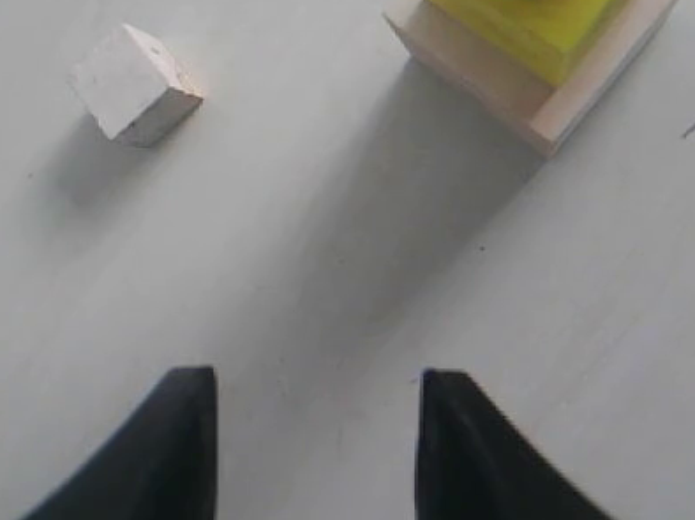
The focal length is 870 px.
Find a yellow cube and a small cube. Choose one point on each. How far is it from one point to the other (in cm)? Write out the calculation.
Yellow cube: at (553, 25), depth ≈ 25.1 cm
Small cube: at (133, 87), depth ≈ 39.3 cm
Gap in the image plane ≈ 15.1 cm
Depth gap = 39.3 - 25.1 = 14.2 cm
Distance = √(gap in the image plane² + depth gap²) = √(15.1² + 14.2²) = 20.7 cm
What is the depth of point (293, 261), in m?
0.414
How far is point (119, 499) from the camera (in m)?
0.082
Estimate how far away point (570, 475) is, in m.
0.380
